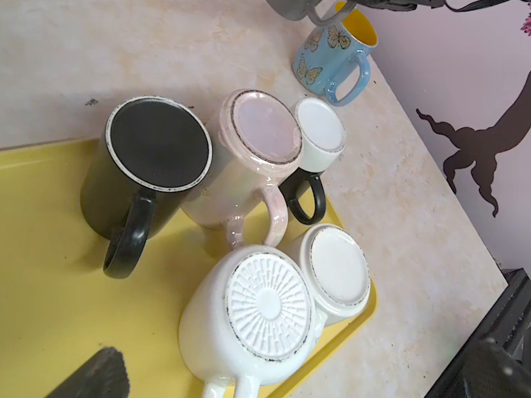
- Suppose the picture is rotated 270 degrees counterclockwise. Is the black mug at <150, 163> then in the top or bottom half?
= top
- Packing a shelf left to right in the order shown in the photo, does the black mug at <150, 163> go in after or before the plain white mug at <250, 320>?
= before
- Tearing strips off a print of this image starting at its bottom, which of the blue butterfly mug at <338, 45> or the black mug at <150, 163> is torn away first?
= the black mug
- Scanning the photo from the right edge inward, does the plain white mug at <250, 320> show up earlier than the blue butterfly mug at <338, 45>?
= no
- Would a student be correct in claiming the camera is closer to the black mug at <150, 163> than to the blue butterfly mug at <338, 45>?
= yes
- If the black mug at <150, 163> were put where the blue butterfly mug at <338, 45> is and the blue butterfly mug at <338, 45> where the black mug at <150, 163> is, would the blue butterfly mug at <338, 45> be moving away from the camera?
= no
